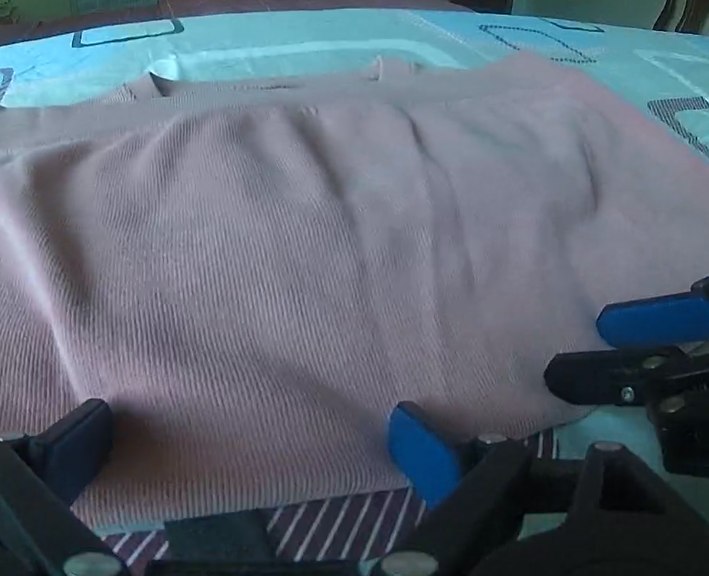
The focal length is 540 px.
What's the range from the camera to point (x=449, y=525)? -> ~72 millimeters
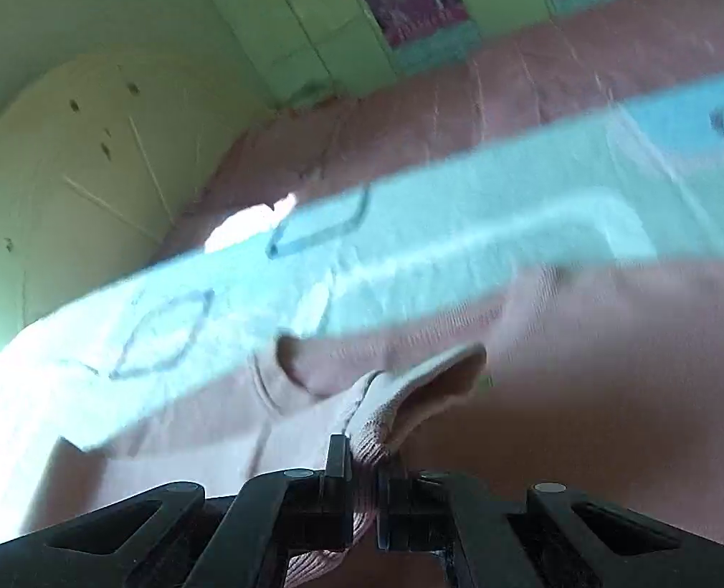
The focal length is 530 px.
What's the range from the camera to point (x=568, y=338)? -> ~262 millimeters
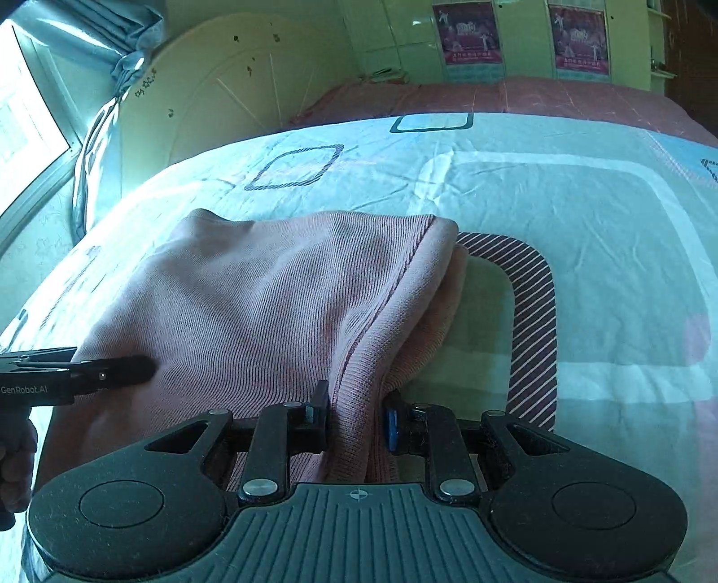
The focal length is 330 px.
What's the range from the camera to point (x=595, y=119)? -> ~781 millimeters
